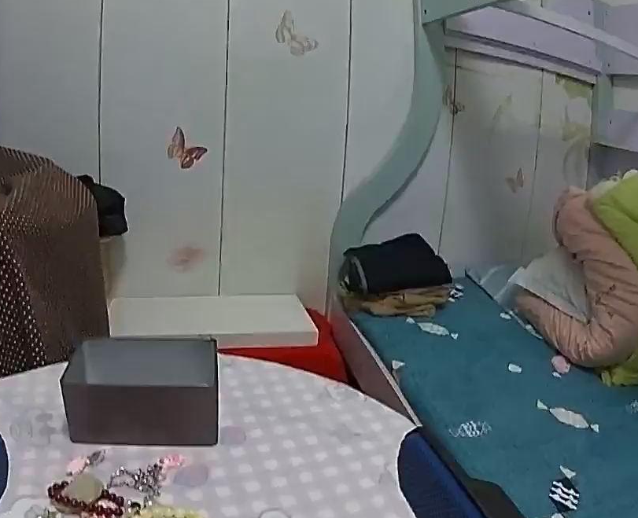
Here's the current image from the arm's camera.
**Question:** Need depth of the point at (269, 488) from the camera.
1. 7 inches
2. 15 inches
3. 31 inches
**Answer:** 2

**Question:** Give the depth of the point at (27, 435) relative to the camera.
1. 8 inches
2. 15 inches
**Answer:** 2

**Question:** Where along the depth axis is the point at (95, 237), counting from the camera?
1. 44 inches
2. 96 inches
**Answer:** 1

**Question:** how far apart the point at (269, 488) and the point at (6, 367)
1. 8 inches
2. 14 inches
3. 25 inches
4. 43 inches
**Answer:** 3

